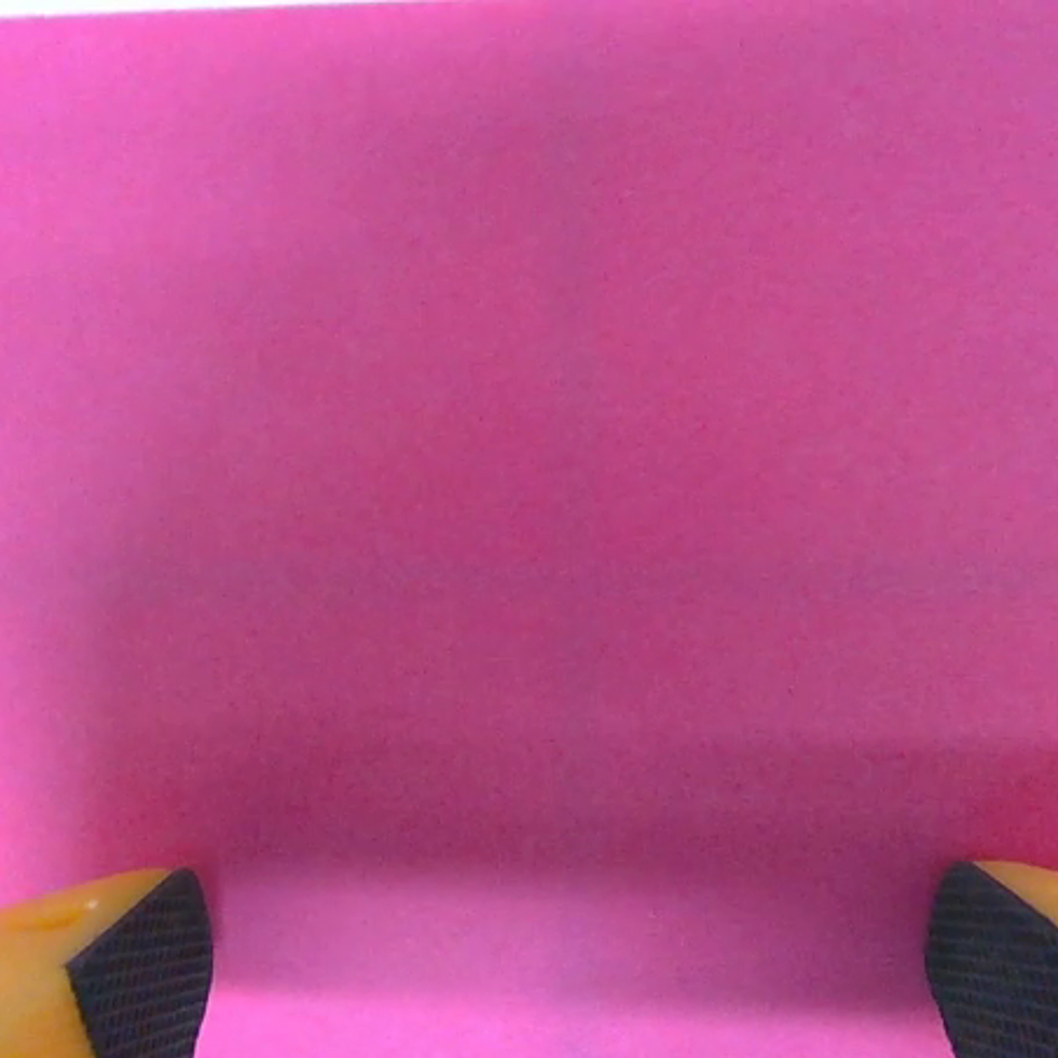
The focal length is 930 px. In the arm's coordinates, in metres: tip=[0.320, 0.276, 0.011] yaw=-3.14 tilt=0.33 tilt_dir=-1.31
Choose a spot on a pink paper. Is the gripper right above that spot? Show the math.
Pink paper: pixel (567, 492)
Where the gripper would land: (571, 903)
Gap right in the picture ≈ 0.001 m
Gap up in the picture ≈ 0.042 m
Picture right, in the arm's axes = (cos(yaw), sin(yaw)) = (cos(-3.14), sin(-3.14)) = (-1.000, -0.002)
Picture up, in the arm's axes = (-sin(yaw), cos(yaw)) = (0.002, -1.000)
Move = gap right × picture right + gap up × picture up = 0.001 × (-1.000, -0.002) + 0.042 × (0.002, -1.000) = (-0.001, -0.042) m
Target = tip + move = (0.320, 0.276) + (-0.001, -0.042) = (0.319, 0.234) m
Distance to move = √((-0.001)² + (-0.042)²) = 0.042 m
Lined up (within 0.02 m)? 0.042 ≥ 0.02, so no
